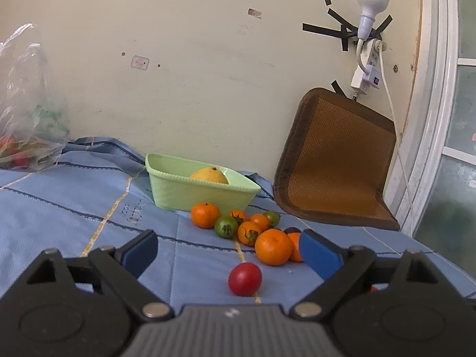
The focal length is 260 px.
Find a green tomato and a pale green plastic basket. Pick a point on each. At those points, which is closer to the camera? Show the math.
Green tomato: pixel (226, 227), depth ~ 29.9 cm
Pale green plastic basket: pixel (184, 193), depth ~ 33.6 cm
Depths: 29.9 < 33.6
Answer: green tomato
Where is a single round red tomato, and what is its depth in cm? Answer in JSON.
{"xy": [244, 279], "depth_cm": 20.1}
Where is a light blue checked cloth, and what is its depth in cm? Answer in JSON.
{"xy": [36, 212], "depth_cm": 21.5}
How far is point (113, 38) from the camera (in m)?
0.412
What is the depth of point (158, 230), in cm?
27.7
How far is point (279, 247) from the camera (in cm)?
26.3
